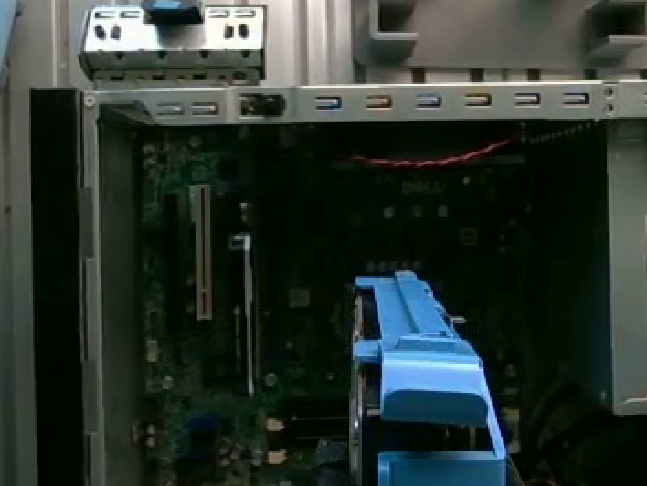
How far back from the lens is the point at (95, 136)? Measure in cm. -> roughly 32 centimeters
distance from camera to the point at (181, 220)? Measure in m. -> roughly 0.47 meters
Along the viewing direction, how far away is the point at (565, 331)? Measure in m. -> roughly 0.40 meters
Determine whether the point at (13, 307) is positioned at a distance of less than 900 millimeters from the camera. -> yes
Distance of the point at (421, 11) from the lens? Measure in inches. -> roughly 19 inches
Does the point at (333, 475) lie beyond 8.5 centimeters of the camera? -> yes
